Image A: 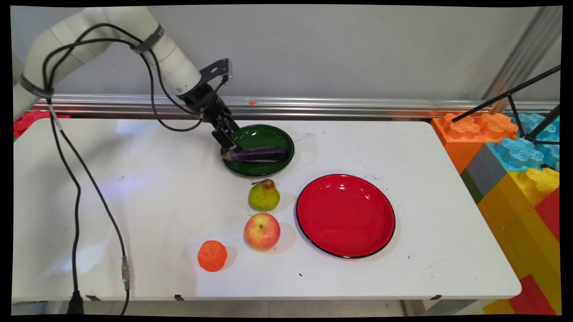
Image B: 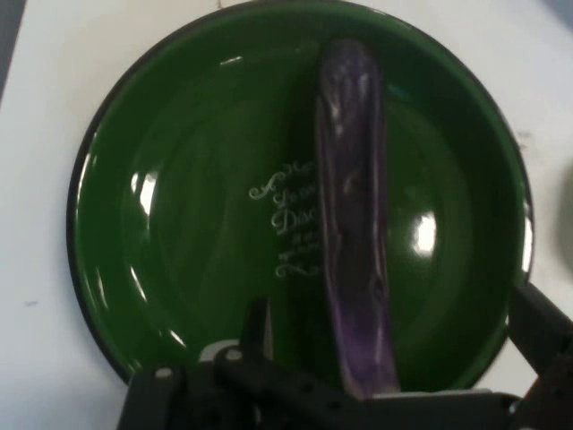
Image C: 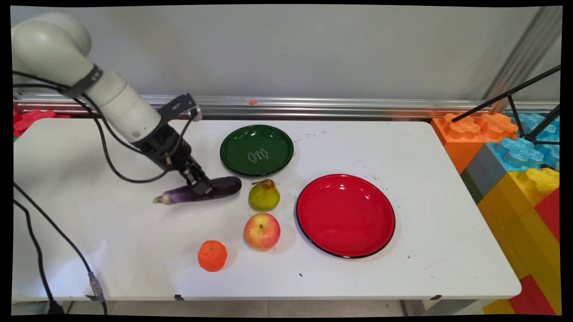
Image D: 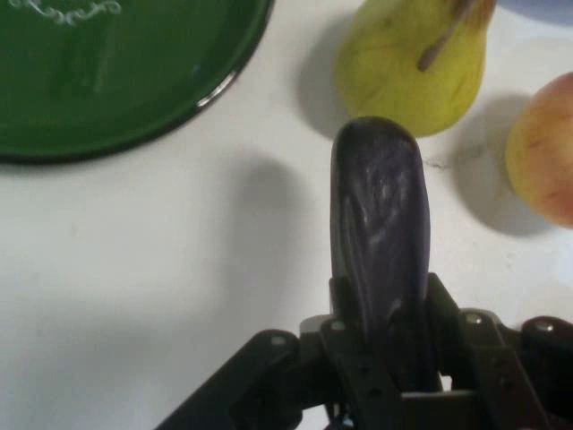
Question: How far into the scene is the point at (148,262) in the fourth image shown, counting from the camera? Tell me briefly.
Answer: About 269 millimetres.

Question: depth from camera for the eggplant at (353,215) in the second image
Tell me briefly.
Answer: The camera is 248 millimetres from the eggplant at (353,215) in the second image.

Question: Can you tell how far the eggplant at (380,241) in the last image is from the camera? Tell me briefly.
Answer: Its depth is about 166 millimetres.

